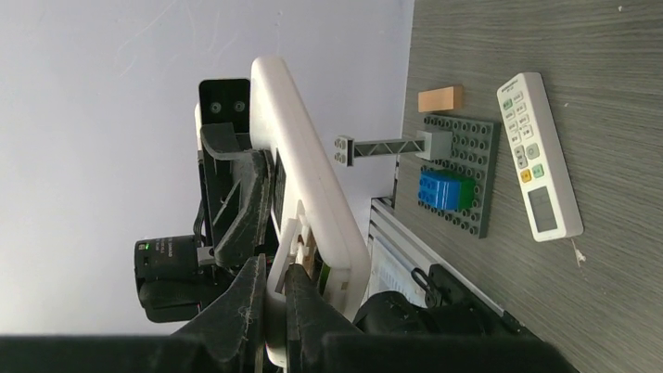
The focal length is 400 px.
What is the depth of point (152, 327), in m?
0.754
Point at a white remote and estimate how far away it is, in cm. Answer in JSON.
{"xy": [537, 152], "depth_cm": 34.5}
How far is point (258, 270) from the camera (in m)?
0.129
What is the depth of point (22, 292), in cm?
66.6
